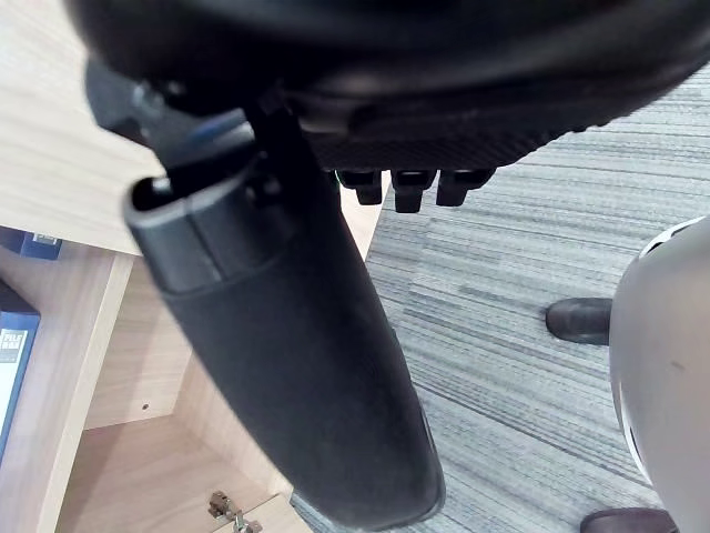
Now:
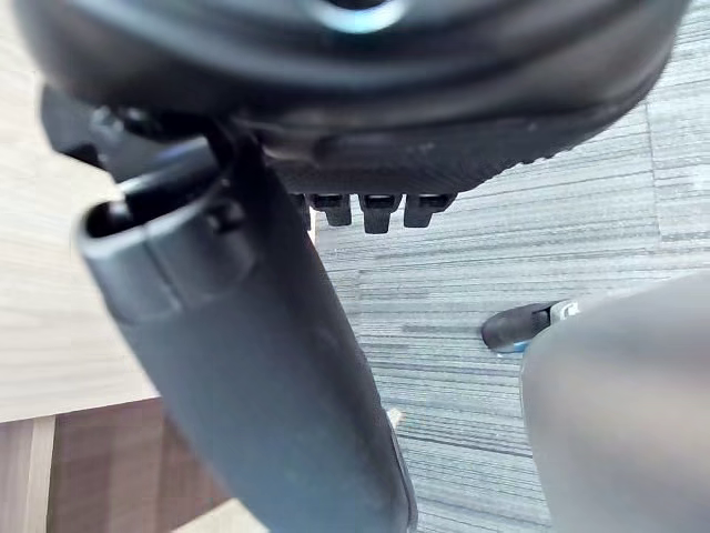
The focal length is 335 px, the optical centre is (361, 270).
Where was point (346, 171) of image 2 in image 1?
on the gripper
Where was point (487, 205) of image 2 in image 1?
[596, 184]
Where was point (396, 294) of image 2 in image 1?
[462, 252]
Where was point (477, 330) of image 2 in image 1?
[540, 310]
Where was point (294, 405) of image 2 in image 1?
moved
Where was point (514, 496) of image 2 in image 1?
[527, 477]
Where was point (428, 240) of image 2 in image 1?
[516, 205]
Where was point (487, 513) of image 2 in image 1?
[494, 483]
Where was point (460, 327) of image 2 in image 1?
[524, 302]
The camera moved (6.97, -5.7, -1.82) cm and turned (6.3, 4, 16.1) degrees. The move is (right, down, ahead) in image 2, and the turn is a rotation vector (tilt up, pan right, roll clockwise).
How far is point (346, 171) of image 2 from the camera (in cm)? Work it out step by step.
Match in image 1: it moves with the camera, so can't triangulate
Depth ~ 7.6 cm
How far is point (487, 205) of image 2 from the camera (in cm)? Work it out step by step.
Match in image 1: (596, 184)
Lens distortion: small
Corrected for the turn = (596, 184) rotated by (-6.3, -4, -16.1) degrees = (531, 171)
Parallax in x = 531 - 487 = 44 px
Pixels from centre = 531 - 361 = 170 px
Depth = (focal length * move right - pixels from centre * move ahead) / parallax = (335 * 6.97 - 170 * (-1.82)) / 44 = (2334.95 - (-309.4)) / 44 = 2644.35 / 44 = 60.1 cm
